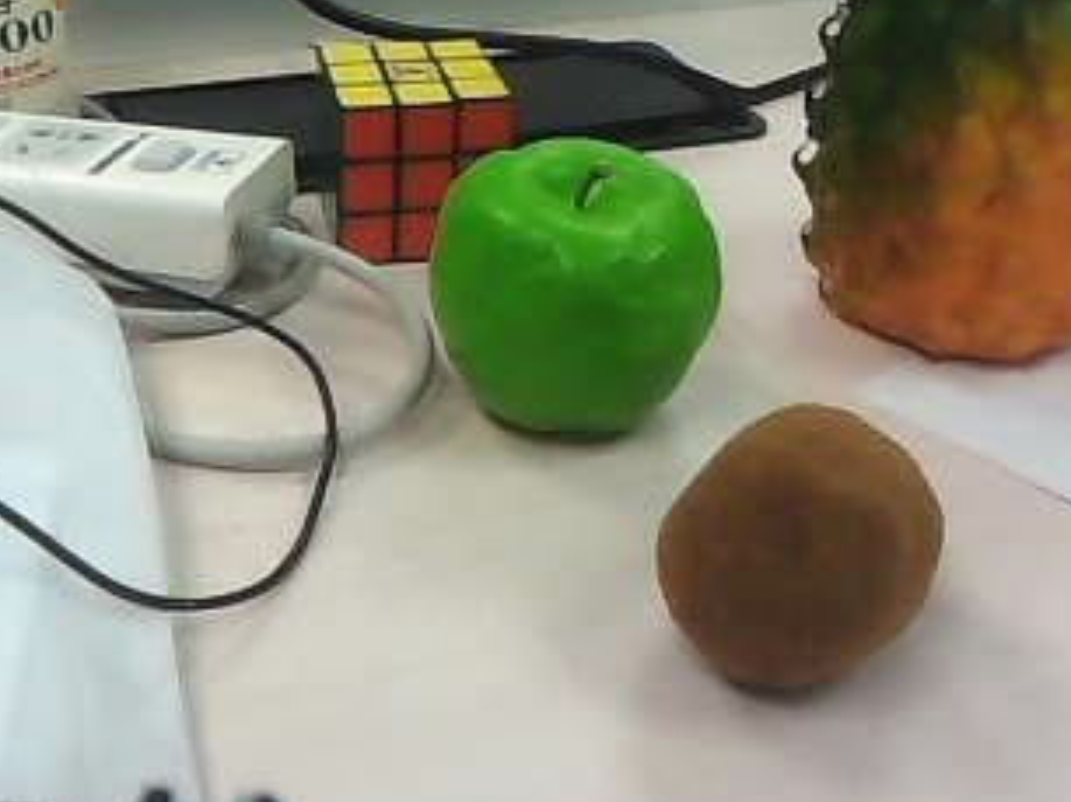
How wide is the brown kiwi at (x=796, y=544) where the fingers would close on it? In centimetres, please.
Probably around 6.2 cm.
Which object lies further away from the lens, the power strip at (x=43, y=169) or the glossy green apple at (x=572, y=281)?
Looks like the power strip.
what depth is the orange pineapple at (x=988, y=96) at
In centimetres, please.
Roughly 42.3 cm from the viewpoint.
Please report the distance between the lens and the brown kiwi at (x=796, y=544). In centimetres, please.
32.4 cm.
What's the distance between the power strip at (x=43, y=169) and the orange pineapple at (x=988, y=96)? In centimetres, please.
I'd say 27.3 cm.
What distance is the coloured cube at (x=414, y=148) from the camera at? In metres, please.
Estimated at 0.506 m.
